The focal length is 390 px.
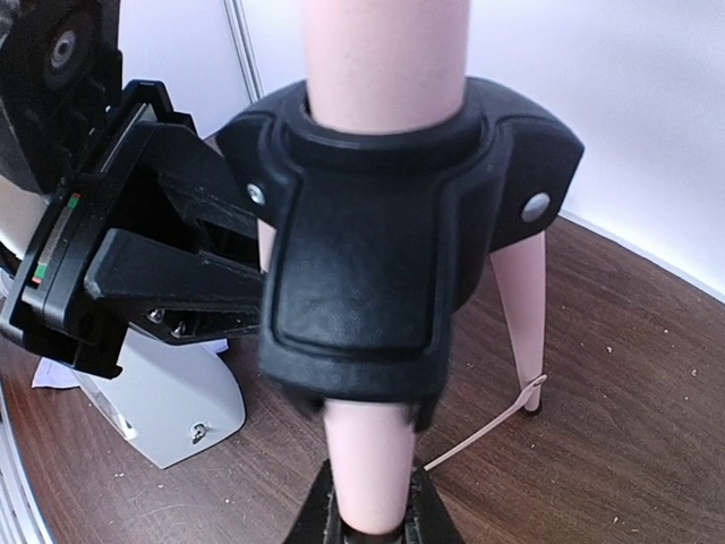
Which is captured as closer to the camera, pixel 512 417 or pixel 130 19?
pixel 512 417

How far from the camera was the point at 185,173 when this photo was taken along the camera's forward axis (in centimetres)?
10.5

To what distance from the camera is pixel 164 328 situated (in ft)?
0.394

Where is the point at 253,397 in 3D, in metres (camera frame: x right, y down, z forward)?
(-0.111, 0.123, 0.346)

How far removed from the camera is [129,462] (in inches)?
11.85

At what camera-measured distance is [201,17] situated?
0.611 m

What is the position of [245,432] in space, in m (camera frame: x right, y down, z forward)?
(-0.114, 0.151, 0.323)

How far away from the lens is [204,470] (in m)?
0.298

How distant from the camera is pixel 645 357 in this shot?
32.5cm

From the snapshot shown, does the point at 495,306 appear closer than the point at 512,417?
No

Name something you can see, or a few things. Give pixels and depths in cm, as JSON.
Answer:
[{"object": "hub", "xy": [385, 249], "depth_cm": 3.9}]

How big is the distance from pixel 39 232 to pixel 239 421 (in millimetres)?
281

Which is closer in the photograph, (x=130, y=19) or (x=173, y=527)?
(x=173, y=527)

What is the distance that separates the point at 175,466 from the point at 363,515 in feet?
1.088

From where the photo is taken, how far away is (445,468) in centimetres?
28.8

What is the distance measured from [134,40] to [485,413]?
0.803m

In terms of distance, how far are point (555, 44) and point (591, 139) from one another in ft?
0.413

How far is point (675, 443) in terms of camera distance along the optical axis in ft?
0.853
